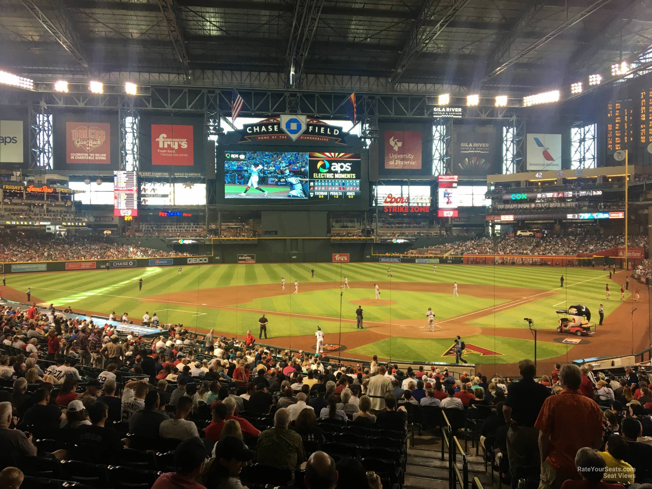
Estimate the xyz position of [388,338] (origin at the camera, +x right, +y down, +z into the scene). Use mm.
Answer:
(3507, 5303, 24375)

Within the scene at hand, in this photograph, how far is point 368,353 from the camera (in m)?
22.0

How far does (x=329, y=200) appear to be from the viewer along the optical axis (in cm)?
6825

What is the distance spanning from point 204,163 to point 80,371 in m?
61.7

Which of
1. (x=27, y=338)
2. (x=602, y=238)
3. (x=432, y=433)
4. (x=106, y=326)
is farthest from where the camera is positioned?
(x=602, y=238)

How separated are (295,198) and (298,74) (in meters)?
18.0

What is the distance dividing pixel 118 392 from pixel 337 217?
6314 centimetres

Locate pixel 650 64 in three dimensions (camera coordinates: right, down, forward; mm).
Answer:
(36757, -20373, 48906)

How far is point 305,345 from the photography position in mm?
23188

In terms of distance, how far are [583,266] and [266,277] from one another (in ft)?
113

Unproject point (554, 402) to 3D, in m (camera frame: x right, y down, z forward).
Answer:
(2.28, 1.58, 4.30)

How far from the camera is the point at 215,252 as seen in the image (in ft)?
207

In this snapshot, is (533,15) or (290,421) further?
(533,15)

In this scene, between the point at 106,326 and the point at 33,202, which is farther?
the point at 33,202

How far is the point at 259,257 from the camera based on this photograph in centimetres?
6569

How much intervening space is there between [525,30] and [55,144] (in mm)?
69000

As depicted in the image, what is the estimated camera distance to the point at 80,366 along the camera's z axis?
39.5ft

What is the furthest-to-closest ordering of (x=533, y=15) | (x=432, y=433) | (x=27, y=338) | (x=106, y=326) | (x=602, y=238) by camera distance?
(x=602, y=238), (x=533, y=15), (x=106, y=326), (x=27, y=338), (x=432, y=433)

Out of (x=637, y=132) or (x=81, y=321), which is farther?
(x=637, y=132)

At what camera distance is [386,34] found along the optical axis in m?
56.1

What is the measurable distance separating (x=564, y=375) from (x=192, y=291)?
126 ft

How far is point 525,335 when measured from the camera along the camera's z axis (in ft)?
79.8

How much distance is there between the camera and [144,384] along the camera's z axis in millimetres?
6586
